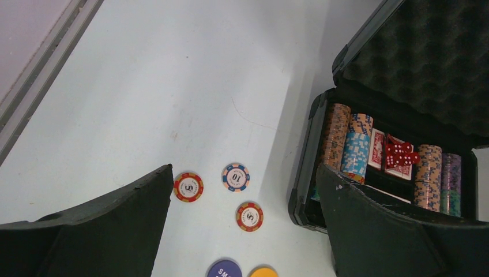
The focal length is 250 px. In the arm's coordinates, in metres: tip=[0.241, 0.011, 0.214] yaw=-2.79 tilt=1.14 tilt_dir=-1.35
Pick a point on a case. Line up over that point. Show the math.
Case: at (412, 63)
Going straight down, the gripper lands at: (205, 189)
Gap right in the image ≈ 0.274 m
Gap up in the image ≈ 0.170 m
Image right, in the arm's axes = (cos(yaw), sin(yaw)) = (cos(-2.79), sin(-2.79)) = (-0.939, -0.344)
Image up, in the arm's axes = (-sin(yaw), cos(yaw)) = (0.344, -0.939)
Move = gap right · image right + gap up · image up = 0.274 · (-0.939, -0.344) + 0.170 · (0.344, -0.939) = (-0.199, -0.254) m
New position = tip + move = (0.241, 0.011) + (-0.199, -0.254) = (0.042, -0.243) m
Distance to move = √((-0.199)² + (-0.254)²) = 0.323 m
Lined up to begin with (within 0.02 m)? 0.323 ≥ 0.02, so no
